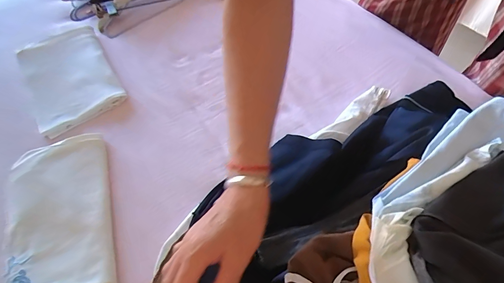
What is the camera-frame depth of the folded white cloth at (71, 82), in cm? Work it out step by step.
Edges: (36, 122), (119, 79)
Real size across the line of sight: about 17.9 cm
Size in pixels = sqrt((119 - 36)^2 + (122 - 79)^2) = 93 px
Focal length: about 310 px
Distance = focal length * real size / size in pixels = 310 * 17.9 / 93 = 59.7 cm
